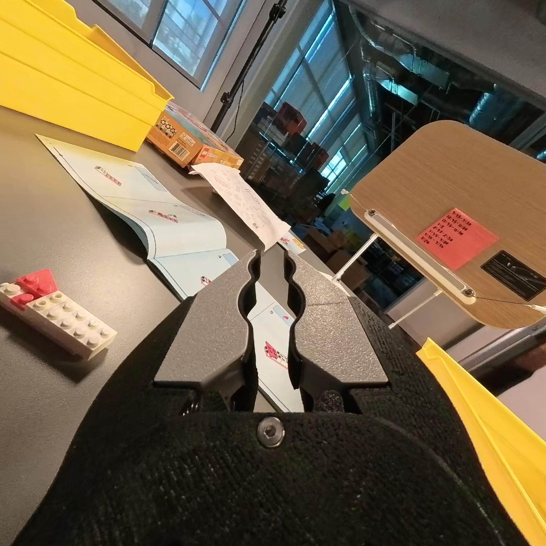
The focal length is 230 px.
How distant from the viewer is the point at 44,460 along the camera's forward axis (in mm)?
93

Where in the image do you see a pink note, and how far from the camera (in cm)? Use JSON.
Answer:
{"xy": [456, 237], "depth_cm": 36.8}

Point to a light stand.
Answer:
(251, 65)

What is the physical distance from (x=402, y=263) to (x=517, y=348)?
2.056 m

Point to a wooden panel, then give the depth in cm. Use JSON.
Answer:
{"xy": [443, 192], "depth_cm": 39.2}

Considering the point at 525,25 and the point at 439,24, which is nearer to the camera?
the point at 525,25

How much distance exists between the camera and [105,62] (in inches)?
10.11

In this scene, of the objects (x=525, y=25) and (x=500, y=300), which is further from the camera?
(x=525, y=25)

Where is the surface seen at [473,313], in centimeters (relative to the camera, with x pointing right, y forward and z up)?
(29.4, 33.6, -5.9)

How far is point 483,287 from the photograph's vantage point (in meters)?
0.340

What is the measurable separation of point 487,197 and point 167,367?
500 mm

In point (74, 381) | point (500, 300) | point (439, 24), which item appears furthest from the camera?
point (439, 24)

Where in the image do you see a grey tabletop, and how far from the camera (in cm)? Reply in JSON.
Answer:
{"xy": [59, 221], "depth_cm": 18.0}

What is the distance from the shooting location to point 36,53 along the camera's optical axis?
0.222 m

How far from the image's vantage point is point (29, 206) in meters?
0.174

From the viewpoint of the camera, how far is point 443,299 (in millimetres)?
3443

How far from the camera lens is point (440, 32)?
2136 mm

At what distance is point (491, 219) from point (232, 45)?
380.8 centimetres

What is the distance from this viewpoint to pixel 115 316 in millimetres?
154

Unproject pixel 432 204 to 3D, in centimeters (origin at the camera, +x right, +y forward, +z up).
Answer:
(27.4, 39.4, 11.8)

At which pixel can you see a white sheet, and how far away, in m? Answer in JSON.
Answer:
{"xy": [248, 206], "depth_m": 0.424}

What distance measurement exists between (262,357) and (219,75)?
3929 mm

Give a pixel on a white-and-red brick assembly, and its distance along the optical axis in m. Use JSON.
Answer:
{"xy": [56, 310], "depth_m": 0.121}
